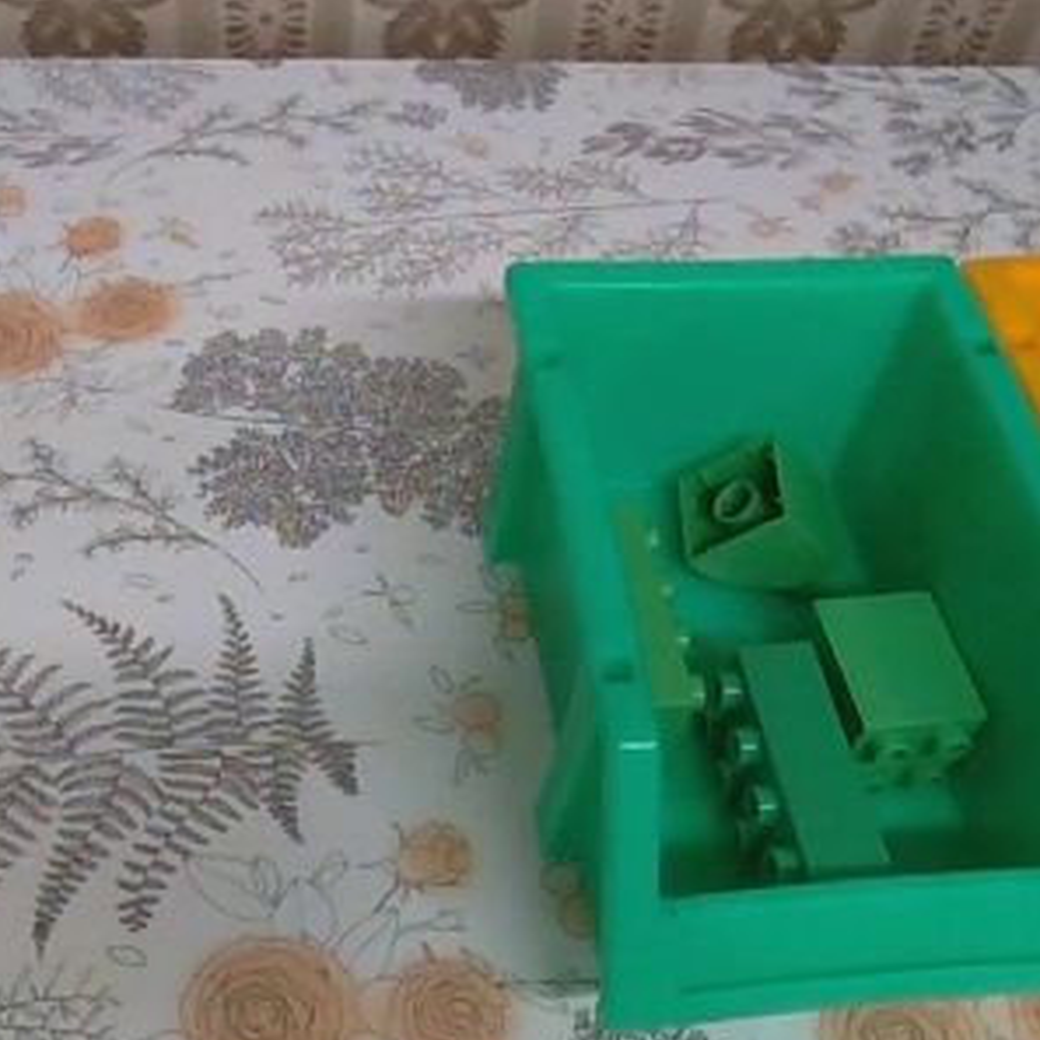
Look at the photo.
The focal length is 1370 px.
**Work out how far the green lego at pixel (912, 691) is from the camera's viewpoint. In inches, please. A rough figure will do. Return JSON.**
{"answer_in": 13}

